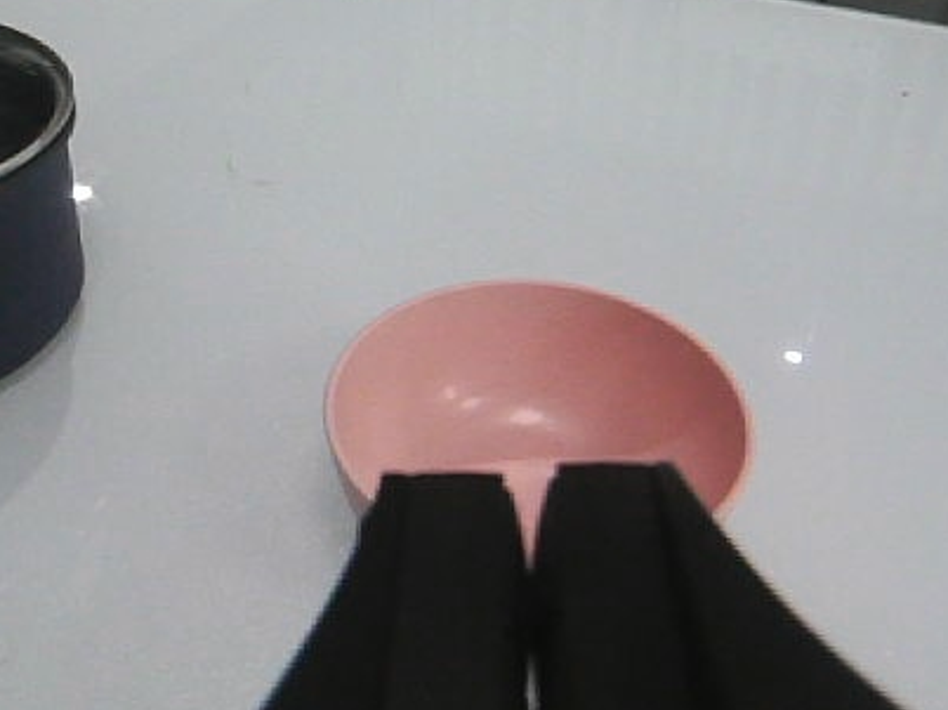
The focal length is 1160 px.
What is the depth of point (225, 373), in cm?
45.8
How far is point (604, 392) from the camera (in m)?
0.421
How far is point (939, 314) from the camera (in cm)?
53.0
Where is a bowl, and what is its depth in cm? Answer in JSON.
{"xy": [501, 378], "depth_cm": 42.6}
